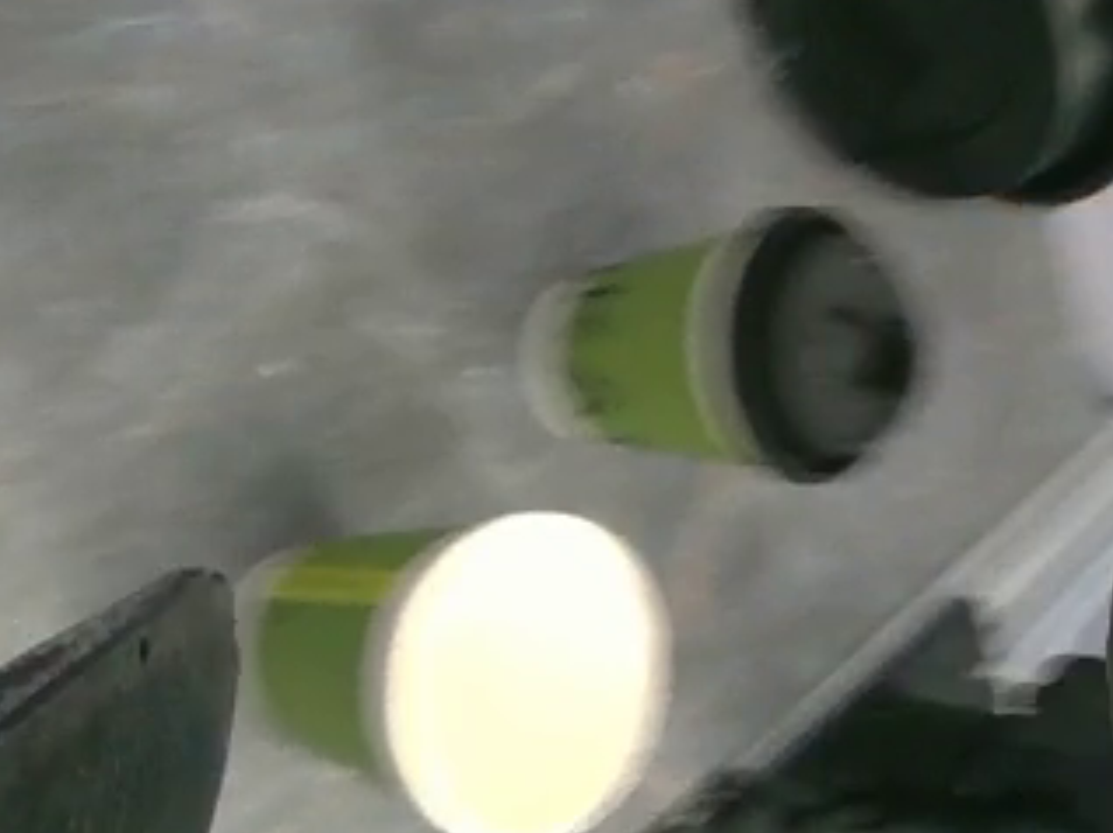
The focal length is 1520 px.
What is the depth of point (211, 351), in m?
0.46
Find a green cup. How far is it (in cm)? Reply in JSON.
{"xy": [456, 649], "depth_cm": 38.6}
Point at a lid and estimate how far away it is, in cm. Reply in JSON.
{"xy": [817, 309], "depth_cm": 47.3}
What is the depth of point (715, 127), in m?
0.62
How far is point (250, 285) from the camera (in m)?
0.47
